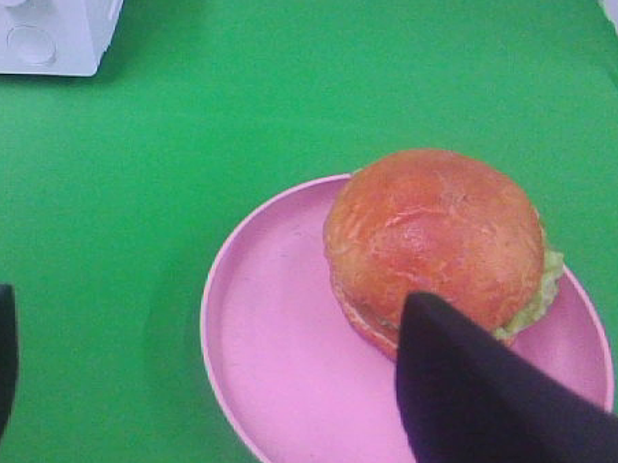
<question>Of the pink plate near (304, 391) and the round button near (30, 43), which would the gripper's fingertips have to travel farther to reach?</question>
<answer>the round button</answer>
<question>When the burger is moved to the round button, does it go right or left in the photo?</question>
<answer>left</answer>
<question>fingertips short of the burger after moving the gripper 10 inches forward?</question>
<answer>no</answer>
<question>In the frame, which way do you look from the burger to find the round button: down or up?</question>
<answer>up</answer>
